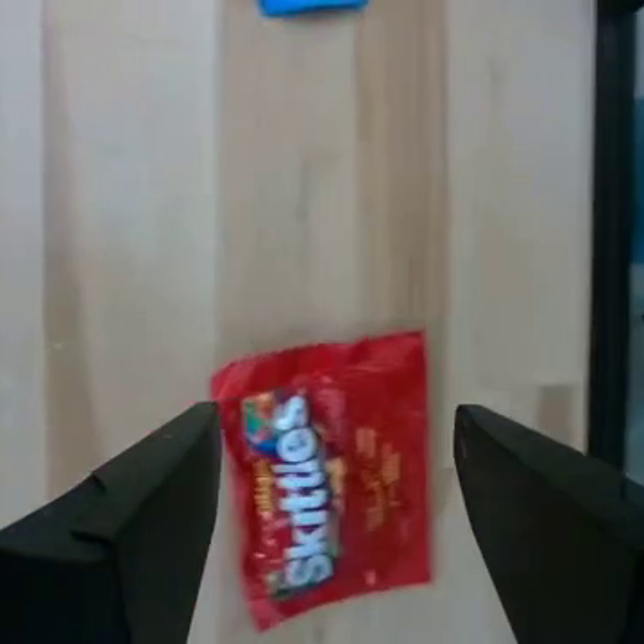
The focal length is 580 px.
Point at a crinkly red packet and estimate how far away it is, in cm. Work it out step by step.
Pixel: (324, 401)
Endpoints: (314, 345), (354, 594)
Span in pixels = √((354 − 314)² + (594 − 345)²) = 252 px
Real span ≈ 7.9 cm
Distance from the camera = focal length × real span ÷ span in pixels = 580 × 7.9 ÷ 252 = 18.2 cm
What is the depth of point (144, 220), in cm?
16.2
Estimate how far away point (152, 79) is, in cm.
16.1
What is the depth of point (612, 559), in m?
0.064
